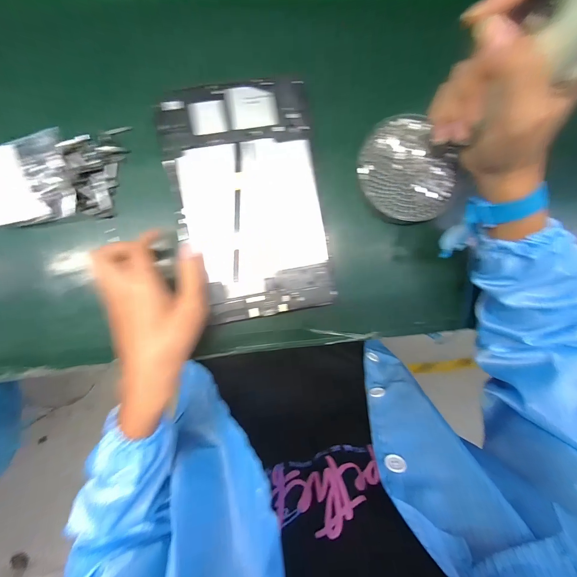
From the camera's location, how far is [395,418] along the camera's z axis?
339mm

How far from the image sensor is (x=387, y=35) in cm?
52.0

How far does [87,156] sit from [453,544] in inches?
18.67

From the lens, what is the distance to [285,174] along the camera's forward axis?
306mm

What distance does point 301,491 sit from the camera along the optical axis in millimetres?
265

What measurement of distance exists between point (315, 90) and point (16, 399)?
0.954 m

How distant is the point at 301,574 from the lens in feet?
0.722

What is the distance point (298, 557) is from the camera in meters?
0.228

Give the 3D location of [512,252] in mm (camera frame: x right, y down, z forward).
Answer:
(199, -32, 249)

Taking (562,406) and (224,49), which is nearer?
(562,406)

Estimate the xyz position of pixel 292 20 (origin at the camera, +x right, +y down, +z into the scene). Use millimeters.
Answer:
(8, -505, 545)

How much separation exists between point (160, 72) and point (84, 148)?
14.73 inches

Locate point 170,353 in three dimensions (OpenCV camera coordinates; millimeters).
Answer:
(-103, 57, 251)

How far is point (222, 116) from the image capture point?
0.294 meters

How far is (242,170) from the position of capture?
0.299 meters

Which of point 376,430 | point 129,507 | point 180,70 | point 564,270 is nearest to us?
point 564,270

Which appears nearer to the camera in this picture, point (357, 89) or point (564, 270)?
point (564, 270)

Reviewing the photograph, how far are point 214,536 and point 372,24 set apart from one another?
771 mm

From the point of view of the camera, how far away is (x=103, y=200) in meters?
0.309

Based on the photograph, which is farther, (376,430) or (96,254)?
(376,430)

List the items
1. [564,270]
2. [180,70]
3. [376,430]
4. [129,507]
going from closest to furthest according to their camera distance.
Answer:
1. [564,270]
2. [129,507]
3. [376,430]
4. [180,70]

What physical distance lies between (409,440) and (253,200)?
0.308 metres

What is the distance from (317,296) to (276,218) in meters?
0.095
